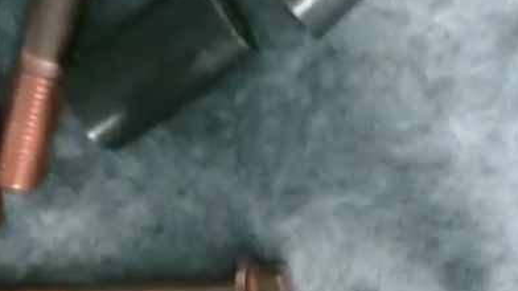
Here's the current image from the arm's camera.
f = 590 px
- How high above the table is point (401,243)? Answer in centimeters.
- about 0.0 cm
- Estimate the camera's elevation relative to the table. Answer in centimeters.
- about 11.2 cm
